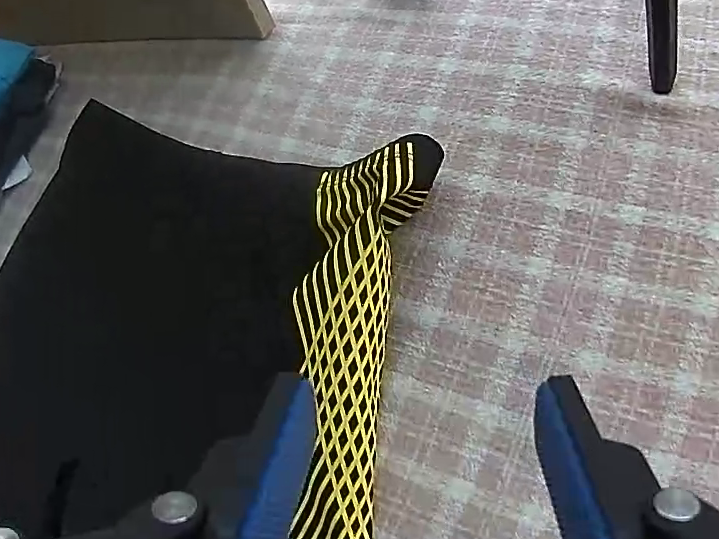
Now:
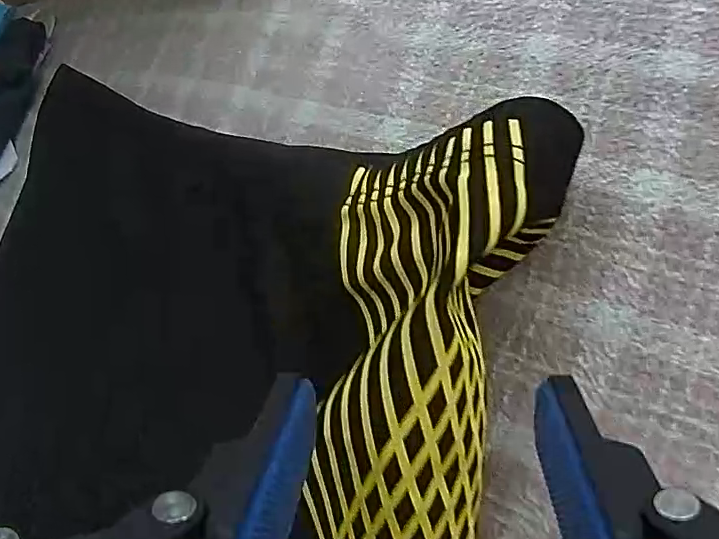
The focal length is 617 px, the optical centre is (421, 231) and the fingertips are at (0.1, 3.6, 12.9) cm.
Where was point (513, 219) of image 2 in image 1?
[406, 188]
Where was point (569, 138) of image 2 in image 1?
[436, 156]
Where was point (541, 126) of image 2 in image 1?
[421, 146]
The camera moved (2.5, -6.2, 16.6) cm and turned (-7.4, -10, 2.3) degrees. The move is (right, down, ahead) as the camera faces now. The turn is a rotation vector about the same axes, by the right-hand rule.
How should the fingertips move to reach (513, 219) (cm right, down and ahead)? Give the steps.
Same point in image 1: (406, 188)
Lens distortion: small
Without the rotation = (406, 188) rotated by (7.4, 10, -2.3) degrees = (512, 104)
Parallax in y = 104 − 219 = -115 px
Pixels from centre = 104 − 231 = -127 px
Depth = (focal length × move down − pixels from centre × move ahead) ÷ parallax = (617 × (-6.2) − (-127) × 16.6) ÷ (-115) = (-3825.4 − (-2108.2)) ÷ (-115) = -1717.2 ÷ (-115) = 14.9 cm
Right of the camera = (x − centre x) × depth ÷ focal length = (513 − 421) × 14.9 ÷ 617 = 2.2 cm
Down from the camera = (y − centre y) × depth ÷ focal length = (219 − 231) × 14.9 ÷ 617 = -0.3 cm
Offset = (right, down, depth) − fingertips = (2.2, -0.3, 14.9) − (0.1, 3.6, 12.9) = (2.1, -3.9, 2.0) cm
If I closed now, would that point be between the fingertips? no
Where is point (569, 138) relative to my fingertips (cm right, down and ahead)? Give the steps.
Same point in image 1: (436, 156)
Lens distortion: small
Without the rotation = (436, 156) rotated by (7.4, 10, -2.3) degrees = (542, 68)
Parallax in y = 68 − 138 = -70 px
Pixels from centre = 68 − 231 = -163 px
Depth = (focal length × move down − pixels from centre × move ahead) ÷ parallax = (617 × (-6.2) − (-163) × 16.6) ÷ (-70) = (-3825.4 − (-2705.8)) ÷ (-70) = -1119.6 ÷ (-70) = 16.0 cm
Right of the camera ≈ 4.0 cm
Down from the camera ≈ -2.5 cm
Offset = (right, down, depth) − fingertips = (4.0, -2.5, 16.0) − (0.1, 3.6, 12.9) = (3.9, -6.1, 3.1) cm
If I closed now, would that point be between the fingertips? no
